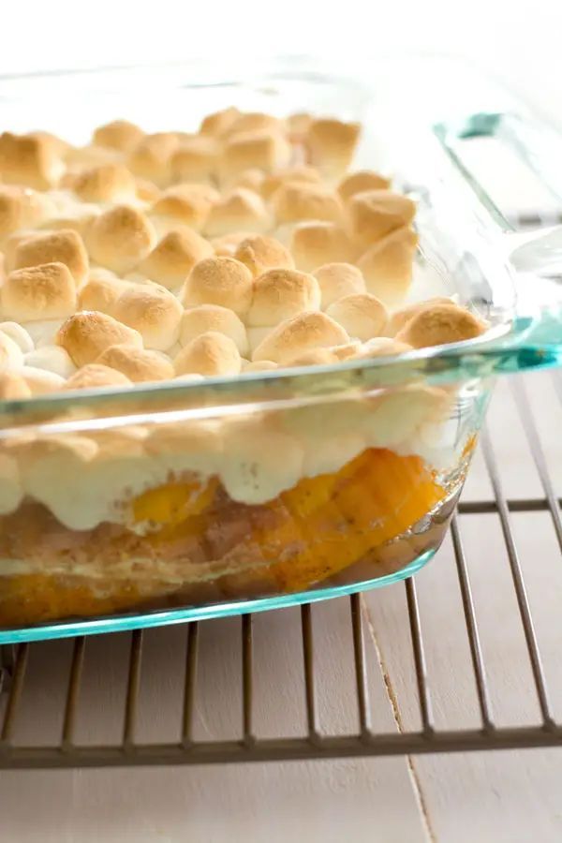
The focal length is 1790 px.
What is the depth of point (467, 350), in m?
0.297
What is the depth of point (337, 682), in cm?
33.5
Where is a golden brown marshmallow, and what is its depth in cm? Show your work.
Position in the image: (300, 337)
Edges: (253, 353), (340, 325)
Span in pixels = √((340 - 253)² + (353 - 325)²) = 91 px
True span ≈ 1.7 cm
Distance from the camera = focal length · true span / span in pixels = 1790 · 1.7 / 91 = 33.4 cm
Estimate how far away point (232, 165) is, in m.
0.412
